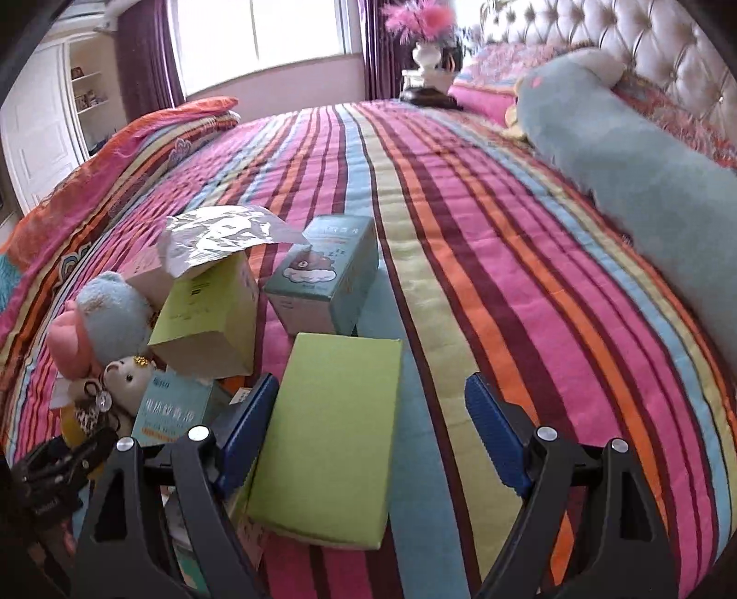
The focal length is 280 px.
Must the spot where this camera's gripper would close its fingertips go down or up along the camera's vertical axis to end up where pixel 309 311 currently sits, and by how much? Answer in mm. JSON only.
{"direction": "up", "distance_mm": 32}

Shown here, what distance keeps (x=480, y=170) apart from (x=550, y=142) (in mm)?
207

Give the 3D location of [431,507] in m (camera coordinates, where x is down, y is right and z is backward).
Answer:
(0.102, 0.029, -0.113)

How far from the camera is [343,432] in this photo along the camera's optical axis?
0.092 metres

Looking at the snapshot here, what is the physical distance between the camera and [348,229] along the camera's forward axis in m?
0.191

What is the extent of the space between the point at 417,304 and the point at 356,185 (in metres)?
0.223

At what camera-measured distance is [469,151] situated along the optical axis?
45.4 cm

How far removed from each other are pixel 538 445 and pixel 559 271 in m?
0.212

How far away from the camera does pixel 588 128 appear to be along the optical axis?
1.014 feet

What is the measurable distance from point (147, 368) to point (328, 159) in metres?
0.426

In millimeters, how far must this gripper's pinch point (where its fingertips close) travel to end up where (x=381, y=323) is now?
69

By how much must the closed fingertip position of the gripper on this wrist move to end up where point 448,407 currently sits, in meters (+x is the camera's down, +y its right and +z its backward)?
(0.022, 0.041, -0.020)

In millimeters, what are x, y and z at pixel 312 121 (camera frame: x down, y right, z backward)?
(-585, -198, -765)

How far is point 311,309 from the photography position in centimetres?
16.0

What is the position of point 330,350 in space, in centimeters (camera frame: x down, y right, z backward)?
(2.0, -1.8, -11.5)

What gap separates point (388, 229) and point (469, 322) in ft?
0.428

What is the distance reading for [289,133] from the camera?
673 millimetres

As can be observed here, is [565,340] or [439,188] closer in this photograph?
[565,340]

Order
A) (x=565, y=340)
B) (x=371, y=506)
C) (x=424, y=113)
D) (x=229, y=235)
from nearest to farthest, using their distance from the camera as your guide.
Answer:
(x=371, y=506), (x=229, y=235), (x=565, y=340), (x=424, y=113)

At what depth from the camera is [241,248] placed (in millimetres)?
132

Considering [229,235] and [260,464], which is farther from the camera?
[229,235]

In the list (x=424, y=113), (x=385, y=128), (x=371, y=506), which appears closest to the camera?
(x=371, y=506)

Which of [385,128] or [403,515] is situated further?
[385,128]

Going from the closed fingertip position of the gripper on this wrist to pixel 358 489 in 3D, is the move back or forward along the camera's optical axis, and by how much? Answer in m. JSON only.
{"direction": "back", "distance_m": 0.051}

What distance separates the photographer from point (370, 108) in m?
0.896

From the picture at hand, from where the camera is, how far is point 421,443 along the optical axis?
137 millimetres

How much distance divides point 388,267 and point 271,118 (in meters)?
1.202
